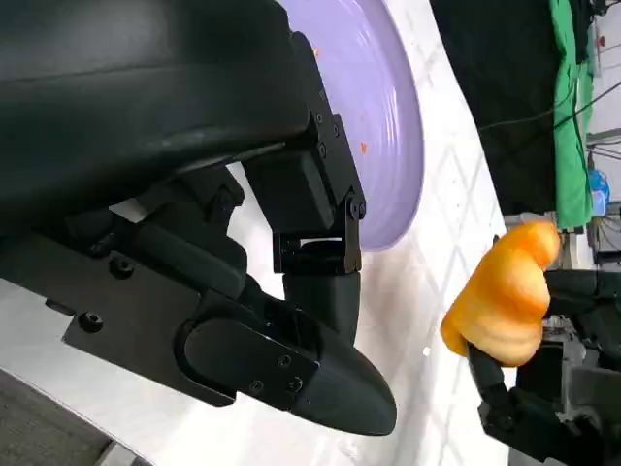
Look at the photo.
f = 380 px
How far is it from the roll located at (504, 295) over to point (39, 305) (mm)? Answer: Looks like 221 mm.
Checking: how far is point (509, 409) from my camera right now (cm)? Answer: The depth is 24 cm.
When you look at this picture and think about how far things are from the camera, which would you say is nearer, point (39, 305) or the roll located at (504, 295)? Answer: That's point (39, 305).
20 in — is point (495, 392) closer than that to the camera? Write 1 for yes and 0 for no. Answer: 1
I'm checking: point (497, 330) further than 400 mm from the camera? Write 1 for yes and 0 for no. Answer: 0
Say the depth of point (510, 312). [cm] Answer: That's 22 cm.
